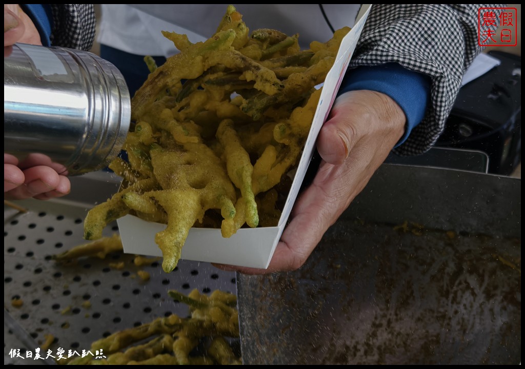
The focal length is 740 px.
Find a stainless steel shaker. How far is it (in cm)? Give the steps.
Location: (63, 108)
Opposite edges: (3, 59), (117, 154)
Size in the image = sqrt((117 - 3)^2 + (154 - 59)^2) = 148 px
Physical size: about 8.1 cm
Depth = focal length * physical size / size in the image = 740 * 8.1 / 148 = 40.5 cm
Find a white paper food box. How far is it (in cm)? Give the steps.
Location: (262, 237)
Opposite edges: (188, 258), (369, 4)
Size in the image = sqrt((369 - 188)^2 + (258 - 4)^2) = 312 px
Physical size: about 18.8 cm
Depth = focal length * physical size / size in the image = 740 * 18.8 / 312 = 44.6 cm
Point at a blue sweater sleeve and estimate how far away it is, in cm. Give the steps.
Location: (393, 88)
Opposite edges: (349, 69), (427, 105)
Size in the image = sqrt((427 - 349)^2 + (105 - 69)^2) = 86 px
Physical size: about 6.2 cm
Depth = focal length * physical size / size in the image = 740 * 6.2 / 86 = 53.3 cm
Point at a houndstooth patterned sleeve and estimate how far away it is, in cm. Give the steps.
Location: (424, 55)
Opposite edges: (416, 4), (434, 143)
Size in the image = sqrt((434 - 416)^2 + (143 - 4)^2) = 140 px
Physical size: about 10.4 cm
Depth = focal length * physical size / size in the image = 740 * 10.4 / 140 = 55.0 cm
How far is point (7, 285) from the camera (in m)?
0.58
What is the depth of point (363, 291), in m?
0.53
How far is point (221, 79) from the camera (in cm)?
45.9
